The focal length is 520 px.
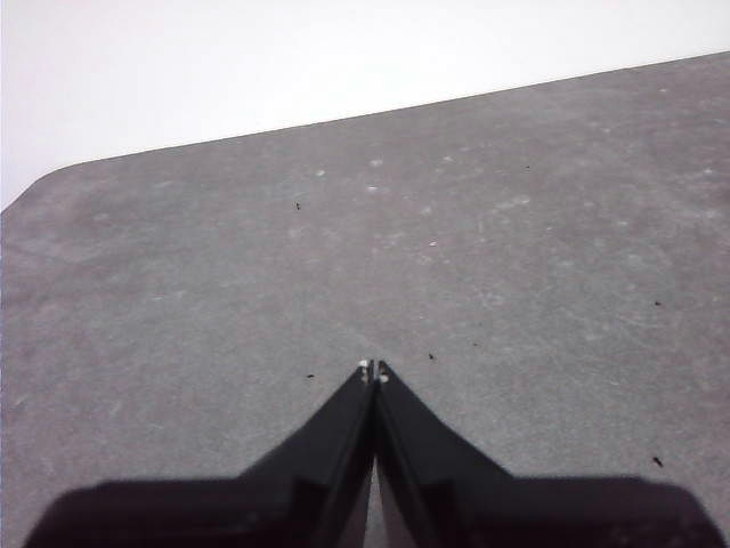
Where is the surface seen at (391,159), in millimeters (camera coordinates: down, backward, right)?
(-134, -600, 21)

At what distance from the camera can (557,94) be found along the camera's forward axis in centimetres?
72.4

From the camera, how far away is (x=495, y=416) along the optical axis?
0.270 meters

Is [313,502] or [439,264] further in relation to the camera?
[439,264]

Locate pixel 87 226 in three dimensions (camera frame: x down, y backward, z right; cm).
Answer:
(-5.0, -54.4, -29.9)

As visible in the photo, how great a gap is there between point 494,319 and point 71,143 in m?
0.656

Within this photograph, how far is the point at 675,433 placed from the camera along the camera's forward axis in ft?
0.815

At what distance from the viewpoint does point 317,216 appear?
49.7 cm

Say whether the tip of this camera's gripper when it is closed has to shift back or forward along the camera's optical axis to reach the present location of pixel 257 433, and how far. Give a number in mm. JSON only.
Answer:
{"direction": "forward", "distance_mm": 148}

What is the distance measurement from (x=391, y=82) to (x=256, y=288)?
458mm

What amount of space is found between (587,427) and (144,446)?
0.233m

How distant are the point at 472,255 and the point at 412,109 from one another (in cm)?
41.7

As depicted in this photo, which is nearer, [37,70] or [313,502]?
[313,502]

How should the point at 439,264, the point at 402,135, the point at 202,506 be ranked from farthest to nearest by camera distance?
1. the point at 402,135
2. the point at 439,264
3. the point at 202,506

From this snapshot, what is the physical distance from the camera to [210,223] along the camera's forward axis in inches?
20.14

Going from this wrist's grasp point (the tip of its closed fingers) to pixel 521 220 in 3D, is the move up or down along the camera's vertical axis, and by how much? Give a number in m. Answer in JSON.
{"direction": "up", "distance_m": 0.073}

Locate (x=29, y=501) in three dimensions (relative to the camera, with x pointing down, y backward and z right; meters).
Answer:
(0.115, -0.263, -0.175)

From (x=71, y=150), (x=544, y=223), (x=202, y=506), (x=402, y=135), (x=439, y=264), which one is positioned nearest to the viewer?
(x=202, y=506)

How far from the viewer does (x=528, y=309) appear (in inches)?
13.33

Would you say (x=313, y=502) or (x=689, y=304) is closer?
(x=313, y=502)

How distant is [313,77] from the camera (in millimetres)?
720

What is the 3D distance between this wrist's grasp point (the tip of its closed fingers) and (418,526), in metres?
0.057

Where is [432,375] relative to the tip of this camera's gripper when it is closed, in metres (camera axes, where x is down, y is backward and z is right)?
(0.031, -0.168, 0.035)

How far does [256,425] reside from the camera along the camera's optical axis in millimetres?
286

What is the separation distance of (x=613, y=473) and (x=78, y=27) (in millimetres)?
741

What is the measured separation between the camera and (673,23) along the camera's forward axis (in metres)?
0.761

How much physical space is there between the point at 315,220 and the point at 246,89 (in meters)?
0.327
